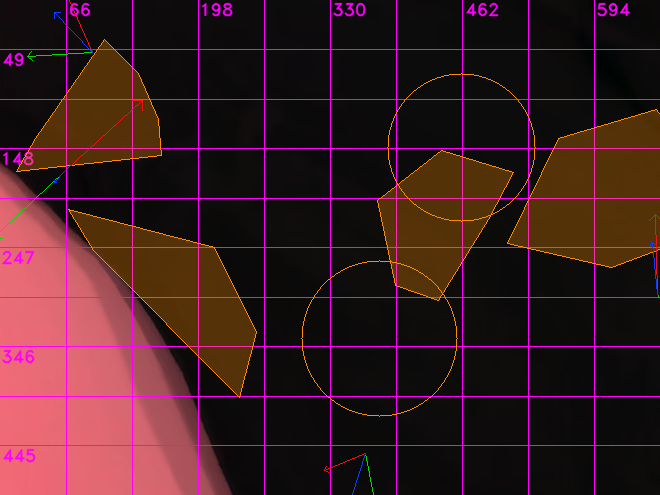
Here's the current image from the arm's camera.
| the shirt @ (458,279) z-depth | 312 mm. |
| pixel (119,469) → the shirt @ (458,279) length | 145 mm. |
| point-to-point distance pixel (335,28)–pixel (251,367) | 217 mm. |
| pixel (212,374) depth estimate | 248 mm. |
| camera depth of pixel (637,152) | 436 mm. |
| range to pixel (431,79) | 411 mm. |
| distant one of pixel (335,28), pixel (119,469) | Pixel (335,28). |
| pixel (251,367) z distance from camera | 253 mm. |
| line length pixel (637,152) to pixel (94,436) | 321 mm. |
